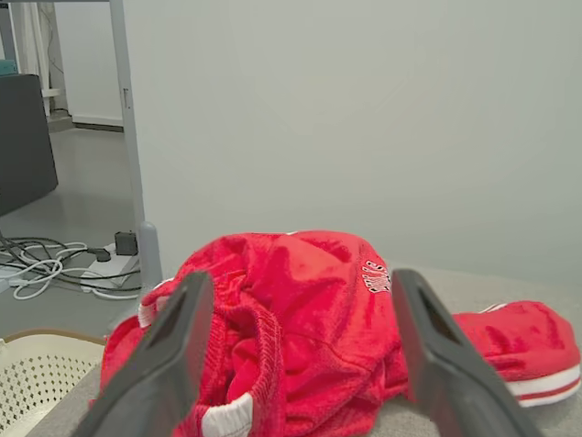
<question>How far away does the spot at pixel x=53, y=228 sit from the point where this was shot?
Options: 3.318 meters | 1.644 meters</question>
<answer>1.644 meters</answer>
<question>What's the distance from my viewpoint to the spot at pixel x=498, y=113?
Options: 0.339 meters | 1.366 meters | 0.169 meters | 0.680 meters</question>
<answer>0.680 meters</answer>
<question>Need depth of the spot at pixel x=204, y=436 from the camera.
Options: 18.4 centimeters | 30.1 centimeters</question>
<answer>18.4 centimeters</answer>
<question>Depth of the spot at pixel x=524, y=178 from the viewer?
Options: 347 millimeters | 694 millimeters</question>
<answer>694 millimeters</answer>
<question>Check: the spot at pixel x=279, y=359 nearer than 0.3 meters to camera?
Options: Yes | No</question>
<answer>Yes</answer>
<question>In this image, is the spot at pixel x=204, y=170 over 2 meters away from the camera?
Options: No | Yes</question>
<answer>No</answer>
